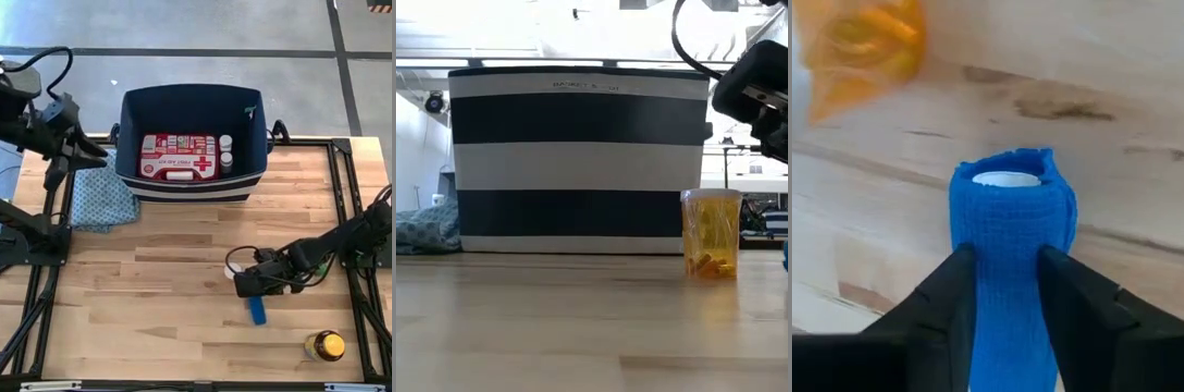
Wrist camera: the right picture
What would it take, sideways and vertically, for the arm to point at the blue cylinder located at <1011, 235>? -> 0.1 centimetres to the left, 0.9 centimetres up.
